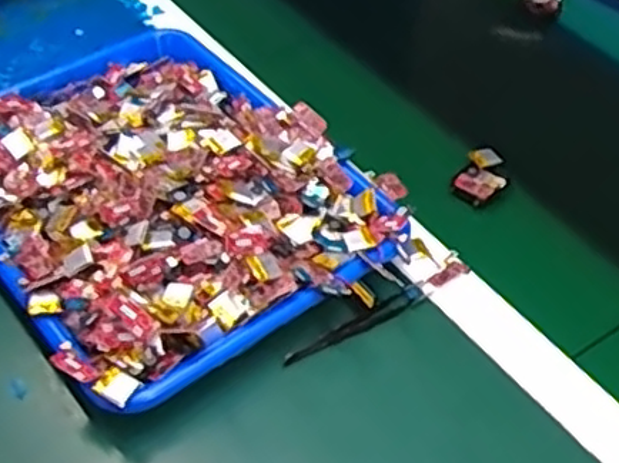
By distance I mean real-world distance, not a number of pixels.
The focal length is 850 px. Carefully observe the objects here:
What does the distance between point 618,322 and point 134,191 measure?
1.126ft

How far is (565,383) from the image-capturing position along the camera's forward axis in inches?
21.32

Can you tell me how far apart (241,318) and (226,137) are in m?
0.15

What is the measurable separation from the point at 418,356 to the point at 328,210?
0.396 feet

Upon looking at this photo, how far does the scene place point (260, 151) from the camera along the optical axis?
61.7 centimetres

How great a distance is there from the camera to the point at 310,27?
1933 millimetres

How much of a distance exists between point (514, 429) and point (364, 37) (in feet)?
5.22

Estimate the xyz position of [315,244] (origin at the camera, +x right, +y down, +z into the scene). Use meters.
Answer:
(0.005, 0.009, 0.579)

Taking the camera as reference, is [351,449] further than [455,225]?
No

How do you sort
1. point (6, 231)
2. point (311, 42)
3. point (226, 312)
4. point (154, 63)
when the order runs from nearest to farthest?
point (226, 312), point (6, 231), point (154, 63), point (311, 42)

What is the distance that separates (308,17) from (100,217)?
4.646 ft

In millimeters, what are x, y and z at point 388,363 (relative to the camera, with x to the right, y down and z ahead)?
(53, 90, 567)

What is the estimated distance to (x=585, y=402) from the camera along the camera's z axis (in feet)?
1.74

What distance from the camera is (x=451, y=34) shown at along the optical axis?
7.030 feet

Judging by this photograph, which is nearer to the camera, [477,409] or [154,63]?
[477,409]

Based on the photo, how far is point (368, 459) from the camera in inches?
22.36

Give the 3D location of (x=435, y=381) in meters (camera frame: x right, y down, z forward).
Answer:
(0.086, 0.102, 0.569)

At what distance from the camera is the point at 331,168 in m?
0.62

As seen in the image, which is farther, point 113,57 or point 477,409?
point 113,57

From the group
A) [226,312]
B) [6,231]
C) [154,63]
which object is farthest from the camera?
[154,63]

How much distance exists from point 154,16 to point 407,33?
1334 mm

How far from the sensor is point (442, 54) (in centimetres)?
214.5

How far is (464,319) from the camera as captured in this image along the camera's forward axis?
0.57 m
